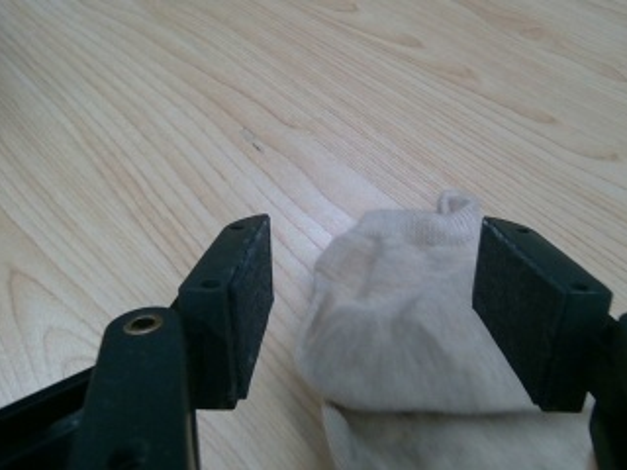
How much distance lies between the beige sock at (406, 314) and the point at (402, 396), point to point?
about 26 mm
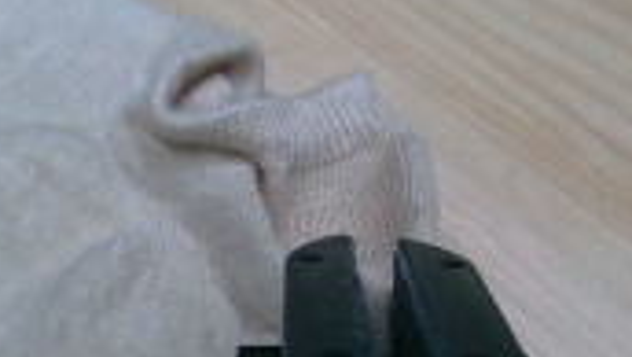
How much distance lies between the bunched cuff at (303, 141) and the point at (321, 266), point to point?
about 40 mm
